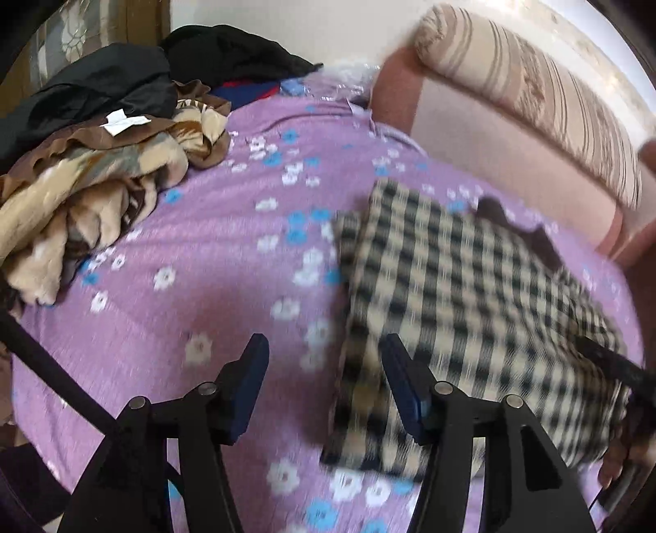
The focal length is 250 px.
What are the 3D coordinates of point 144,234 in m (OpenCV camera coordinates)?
(-0.205, -0.044, 0.227)

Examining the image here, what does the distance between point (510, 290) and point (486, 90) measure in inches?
16.21

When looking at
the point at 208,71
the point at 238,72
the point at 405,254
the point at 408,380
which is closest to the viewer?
the point at 408,380

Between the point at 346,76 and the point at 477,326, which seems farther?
the point at 346,76

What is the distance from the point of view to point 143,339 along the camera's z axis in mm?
165

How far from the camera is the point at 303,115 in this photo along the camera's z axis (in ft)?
1.243

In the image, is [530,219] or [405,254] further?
[530,219]

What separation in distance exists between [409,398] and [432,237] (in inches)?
7.73

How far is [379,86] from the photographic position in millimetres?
432

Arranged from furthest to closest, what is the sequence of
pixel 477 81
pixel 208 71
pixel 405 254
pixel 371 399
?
pixel 208 71, pixel 477 81, pixel 405 254, pixel 371 399

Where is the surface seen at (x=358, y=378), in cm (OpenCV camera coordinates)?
(1.8, 6.1, 13.7)

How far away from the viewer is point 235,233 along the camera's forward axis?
0.796 ft

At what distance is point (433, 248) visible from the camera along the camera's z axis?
22.3cm

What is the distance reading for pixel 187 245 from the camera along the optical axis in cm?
22.6

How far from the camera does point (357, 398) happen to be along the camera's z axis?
13.0cm

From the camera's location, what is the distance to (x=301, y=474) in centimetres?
13.0

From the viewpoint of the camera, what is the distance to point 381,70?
1.396 ft

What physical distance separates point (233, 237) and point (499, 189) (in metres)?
0.514

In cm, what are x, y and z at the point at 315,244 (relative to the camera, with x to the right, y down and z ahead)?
(-1.1, -2.9, 25.0)

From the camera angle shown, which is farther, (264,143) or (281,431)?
(264,143)

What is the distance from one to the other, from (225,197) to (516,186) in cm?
56.5

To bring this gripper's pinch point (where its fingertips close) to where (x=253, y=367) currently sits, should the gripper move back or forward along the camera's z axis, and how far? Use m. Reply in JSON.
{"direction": "back", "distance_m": 0.039}

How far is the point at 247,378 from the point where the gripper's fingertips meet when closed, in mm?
55

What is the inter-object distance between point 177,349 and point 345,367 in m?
0.131

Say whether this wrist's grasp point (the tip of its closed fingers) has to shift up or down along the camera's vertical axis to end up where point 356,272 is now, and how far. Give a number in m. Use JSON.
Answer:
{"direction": "up", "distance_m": 0.036}

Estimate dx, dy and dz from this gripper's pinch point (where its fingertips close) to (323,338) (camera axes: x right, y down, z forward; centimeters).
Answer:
(-0.2, 1.7, 6.5)

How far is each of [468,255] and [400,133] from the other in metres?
0.350
